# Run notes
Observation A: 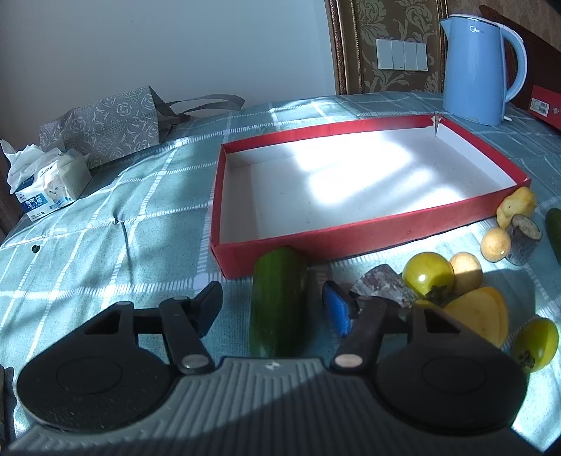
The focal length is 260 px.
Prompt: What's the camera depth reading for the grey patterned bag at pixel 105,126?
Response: ~0.408 m

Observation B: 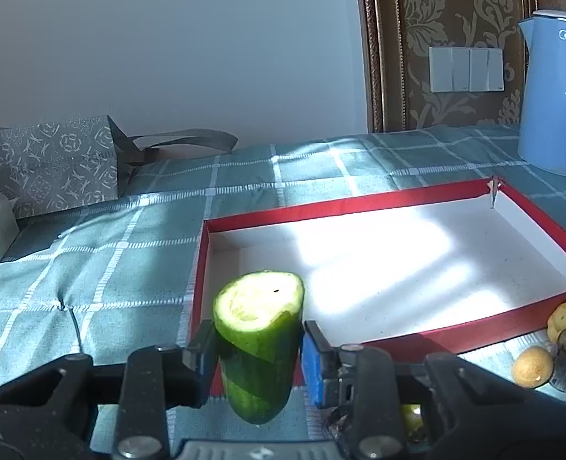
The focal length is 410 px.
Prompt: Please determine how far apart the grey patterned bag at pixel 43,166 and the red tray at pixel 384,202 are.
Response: ~0.452 m

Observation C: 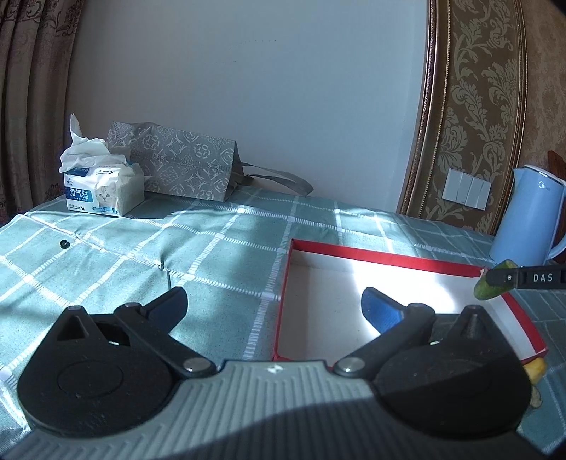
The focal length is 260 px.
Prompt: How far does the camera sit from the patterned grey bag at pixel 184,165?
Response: ~0.478 m

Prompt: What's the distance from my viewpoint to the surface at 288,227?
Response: ~0.438 m

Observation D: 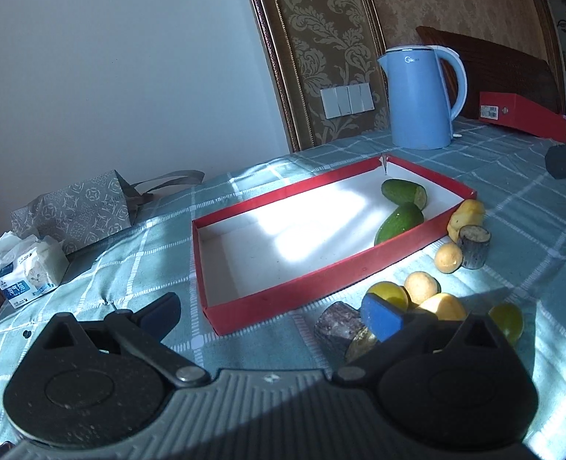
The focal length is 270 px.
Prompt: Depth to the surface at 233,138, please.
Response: ~0.748 m

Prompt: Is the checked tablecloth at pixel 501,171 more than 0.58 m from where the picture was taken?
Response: no

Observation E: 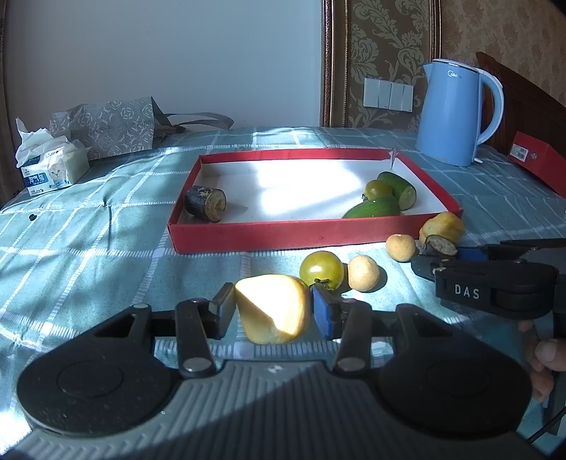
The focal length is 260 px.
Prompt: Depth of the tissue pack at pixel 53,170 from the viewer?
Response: ~0.361 m

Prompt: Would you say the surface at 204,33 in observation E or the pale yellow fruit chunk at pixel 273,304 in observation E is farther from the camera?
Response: the surface at 204,33 in observation E

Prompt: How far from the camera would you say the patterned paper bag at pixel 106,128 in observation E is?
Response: ~0.468 m

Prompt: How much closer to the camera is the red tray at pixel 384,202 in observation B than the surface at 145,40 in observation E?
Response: 0.193 m

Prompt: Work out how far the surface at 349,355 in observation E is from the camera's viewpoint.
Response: ~0.063 m

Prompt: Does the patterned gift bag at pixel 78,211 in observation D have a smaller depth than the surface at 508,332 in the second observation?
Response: no

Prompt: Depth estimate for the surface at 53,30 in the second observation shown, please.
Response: ~0.665 m

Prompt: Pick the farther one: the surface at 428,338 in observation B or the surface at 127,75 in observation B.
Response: the surface at 127,75 in observation B

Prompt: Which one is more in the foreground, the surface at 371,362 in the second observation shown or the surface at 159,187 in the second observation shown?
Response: the surface at 371,362 in the second observation shown

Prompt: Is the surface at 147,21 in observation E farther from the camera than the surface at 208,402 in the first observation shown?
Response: yes

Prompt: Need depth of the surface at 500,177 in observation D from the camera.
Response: ~0.345 m

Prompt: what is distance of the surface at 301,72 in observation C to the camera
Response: ~0.642 m

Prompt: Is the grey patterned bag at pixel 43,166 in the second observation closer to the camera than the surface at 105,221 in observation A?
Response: no

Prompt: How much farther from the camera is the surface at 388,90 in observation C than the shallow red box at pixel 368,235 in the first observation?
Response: 0.446 m

